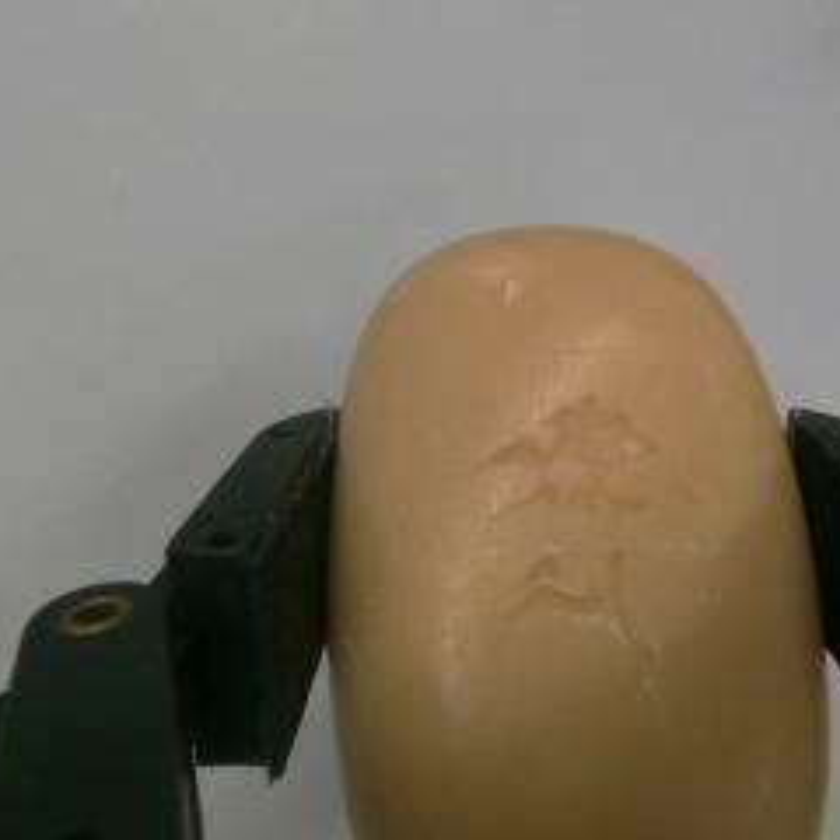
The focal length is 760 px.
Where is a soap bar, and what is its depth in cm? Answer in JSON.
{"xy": [579, 635], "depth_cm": 7.4}
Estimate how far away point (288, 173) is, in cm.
22.1
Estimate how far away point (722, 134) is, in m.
0.238
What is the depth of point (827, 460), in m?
0.087
